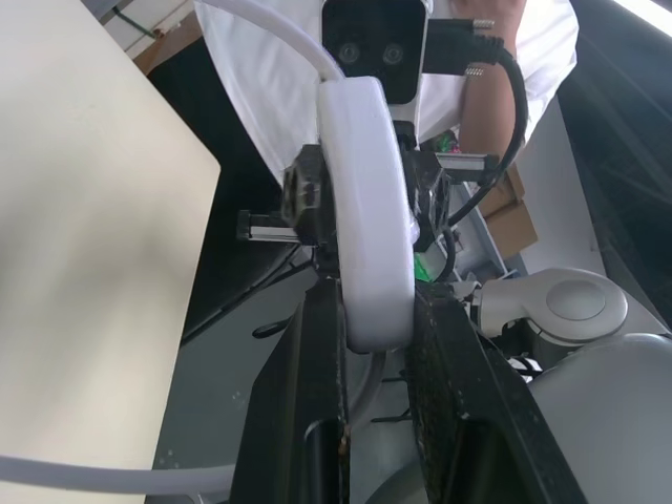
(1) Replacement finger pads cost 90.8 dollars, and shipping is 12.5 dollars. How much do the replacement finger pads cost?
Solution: The replacement finger pads cost 90.8 dollars.
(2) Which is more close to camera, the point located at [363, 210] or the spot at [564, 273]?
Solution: point located at [363, 210]
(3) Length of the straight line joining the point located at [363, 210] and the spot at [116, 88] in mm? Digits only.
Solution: 502
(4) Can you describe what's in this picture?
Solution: A gripper with black fingers is pinching a long white object on a pale cable, with a light table to the left, a white robot arm to the right and a person in a white top behind.
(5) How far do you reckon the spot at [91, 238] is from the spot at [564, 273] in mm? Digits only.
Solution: 389
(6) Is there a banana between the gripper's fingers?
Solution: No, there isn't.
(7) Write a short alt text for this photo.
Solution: A black robot gripper holds a slim white block with a cable attached, beside a pale tabletop.
